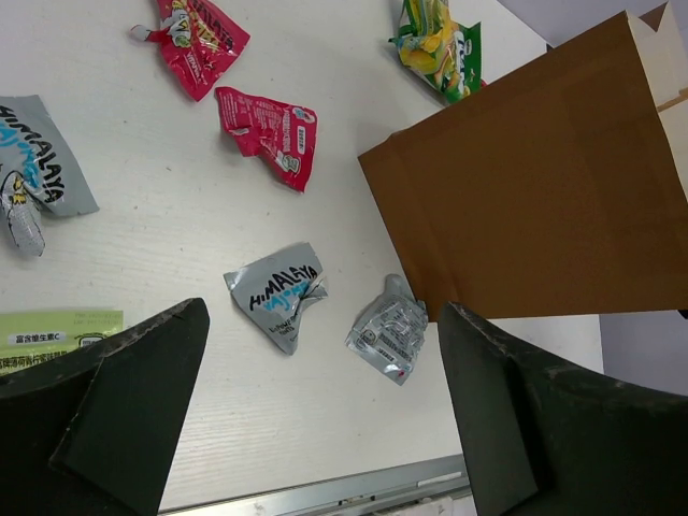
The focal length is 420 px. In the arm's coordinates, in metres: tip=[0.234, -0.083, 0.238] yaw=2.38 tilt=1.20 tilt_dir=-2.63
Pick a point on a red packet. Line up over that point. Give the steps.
Red packet: at (273, 129)
Where the gripper would land: (155, 333)
Error right in the picture ≈ 0.084 m
Error up in the picture ≈ 0.191 m
Picture right, in the arm's axes = (cos(yaw), sin(yaw)) = (cos(2.38), sin(2.38)) = (-0.724, 0.690)
Picture up, in the arm's axes = (-sin(yaw), cos(yaw)) = (-0.690, -0.724)
Move = error right · picture right + error up · picture up = 0.084 · (-0.724, 0.690) + 0.191 · (-0.690, -0.724) = (-0.193, -0.080) m
New position = tip + move = (0.234, -0.083) + (-0.193, -0.080) = (0.041, -0.163) m
Length of the move = √((-0.193)² + (-0.080)²) = 0.209 m
Lined up before the move (within 0.02 m)? 0.209 ≥ 0.02, so no
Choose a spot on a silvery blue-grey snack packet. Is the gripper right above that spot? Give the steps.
Silvery blue-grey snack packet: at (273, 289)
Where the gripper would land: (155, 333)
Error right in the picture ≈ 0.091 m
Error up in the picture ≈ 0.040 m
Picture right, in the arm's axes = (cos(yaw), sin(yaw)) = (cos(2.38), sin(2.38)) = (-0.724, 0.690)
Picture up, in the arm's axes = (-sin(yaw), cos(yaw)) = (-0.690, -0.724)
Move = error right · picture right + error up · picture up = 0.091 · (-0.724, 0.690) + 0.040 · (-0.690, -0.724) = (-0.093, 0.034) m
New position = tip + move = (0.234, -0.083) + (-0.093, 0.034) = (0.141, -0.049) m
Length of the move = √((-0.093)² + 0.034²) = 0.099 m
Lined up (within 0.02 m)? 0.099 ≥ 0.02, so no
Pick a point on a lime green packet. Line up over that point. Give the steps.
Lime green packet: at (34, 338)
Where the gripper would land: (155, 333)
Error right in the picture ≈ -0.077 m
Error up in the picture ≈ -0.006 m
Picture right, in the arm's axes = (cos(yaw), sin(yaw)) = (cos(2.38), sin(2.38)) = (-0.724, 0.690)
Picture up, in the arm's axes = (-sin(yaw), cos(yaw)) = (-0.690, -0.724)
Move = error right · picture right + error up · picture up = -0.077 · (-0.724, 0.690) + (-0.006) · (-0.690, -0.724) = (0.060, -0.049) m
New position = tip + move = (0.234, -0.083) + (0.060, -0.049) = (0.294, -0.132) m
Length of the move = √(0.060² + (-0.049)²) = 0.077 m
Lined up before the move (within 0.02 m)? 0.077 ≥ 0.02, so no
